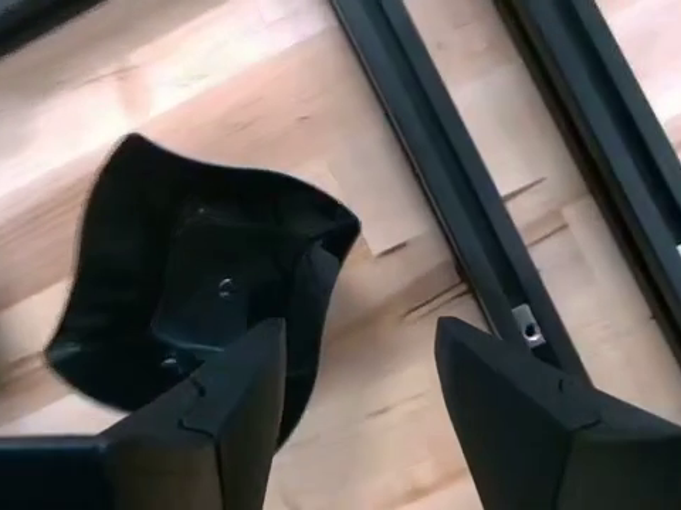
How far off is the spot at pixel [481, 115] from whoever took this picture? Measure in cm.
17 cm

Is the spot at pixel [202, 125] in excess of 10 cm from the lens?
yes

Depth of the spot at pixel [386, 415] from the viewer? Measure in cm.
18 cm

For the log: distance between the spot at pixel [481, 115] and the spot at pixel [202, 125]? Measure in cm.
11 cm

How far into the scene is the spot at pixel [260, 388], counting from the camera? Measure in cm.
8 cm

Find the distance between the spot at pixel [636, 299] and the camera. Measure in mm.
162 mm

